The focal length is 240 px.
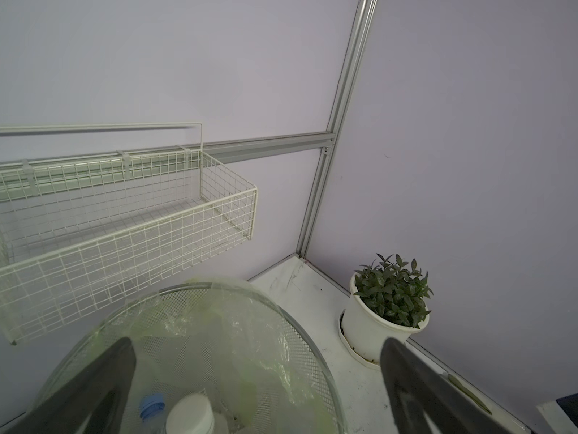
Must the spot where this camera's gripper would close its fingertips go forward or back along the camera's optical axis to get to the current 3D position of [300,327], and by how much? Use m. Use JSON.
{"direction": "forward", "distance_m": 0.198}

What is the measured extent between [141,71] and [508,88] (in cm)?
63.1

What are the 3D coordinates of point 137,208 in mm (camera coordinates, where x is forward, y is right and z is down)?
(369, -248, -13)

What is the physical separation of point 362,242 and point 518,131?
0.40m

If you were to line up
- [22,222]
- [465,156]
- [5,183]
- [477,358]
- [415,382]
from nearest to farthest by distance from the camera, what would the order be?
1. [415,382]
2. [5,183]
3. [22,222]
4. [465,156]
5. [477,358]

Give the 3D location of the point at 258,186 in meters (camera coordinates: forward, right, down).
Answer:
(0.587, -0.078, -0.070)

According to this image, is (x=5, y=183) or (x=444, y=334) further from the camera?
(x=444, y=334)

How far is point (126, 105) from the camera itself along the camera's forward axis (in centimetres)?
30.1

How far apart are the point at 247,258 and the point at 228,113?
1.269 feet

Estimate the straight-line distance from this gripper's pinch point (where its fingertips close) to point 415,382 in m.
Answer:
0.05

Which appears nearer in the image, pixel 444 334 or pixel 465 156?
pixel 465 156

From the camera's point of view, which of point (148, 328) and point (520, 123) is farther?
point (520, 123)

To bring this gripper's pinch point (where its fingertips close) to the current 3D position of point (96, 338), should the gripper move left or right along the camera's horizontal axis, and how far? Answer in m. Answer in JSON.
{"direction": "left", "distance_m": 0.182}

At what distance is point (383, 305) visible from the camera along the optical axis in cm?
55.3

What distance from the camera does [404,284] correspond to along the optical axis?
0.57 m

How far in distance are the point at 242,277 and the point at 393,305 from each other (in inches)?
15.45

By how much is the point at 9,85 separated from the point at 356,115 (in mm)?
671

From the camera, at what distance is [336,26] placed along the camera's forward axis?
0.55 m

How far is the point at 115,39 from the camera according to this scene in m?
0.26

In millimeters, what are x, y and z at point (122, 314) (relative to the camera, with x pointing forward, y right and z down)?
(249, -183, 100)

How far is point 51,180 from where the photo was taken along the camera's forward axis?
26.0cm

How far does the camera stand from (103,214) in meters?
0.33

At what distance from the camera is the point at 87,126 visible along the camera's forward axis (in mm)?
267

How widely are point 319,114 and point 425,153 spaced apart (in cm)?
26.5

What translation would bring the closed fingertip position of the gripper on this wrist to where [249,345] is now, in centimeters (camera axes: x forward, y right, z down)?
(17.1, -3.2, 8.2)

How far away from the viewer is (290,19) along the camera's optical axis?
1.469 feet

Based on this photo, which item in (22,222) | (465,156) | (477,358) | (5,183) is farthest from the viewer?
(477,358)
